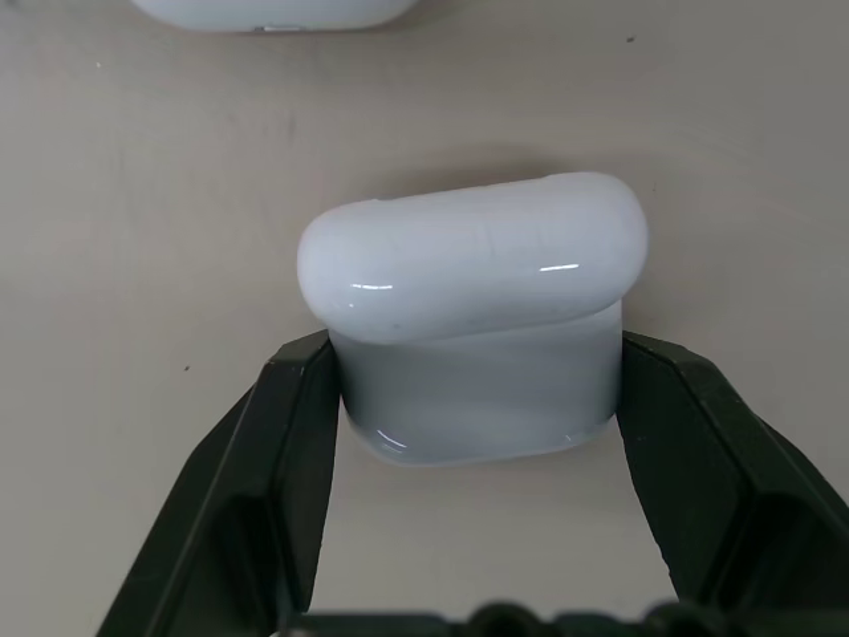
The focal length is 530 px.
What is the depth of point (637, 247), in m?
0.073
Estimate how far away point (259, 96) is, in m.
0.087
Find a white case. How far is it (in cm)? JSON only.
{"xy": [475, 331], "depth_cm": 7.9}
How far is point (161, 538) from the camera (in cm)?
5.9
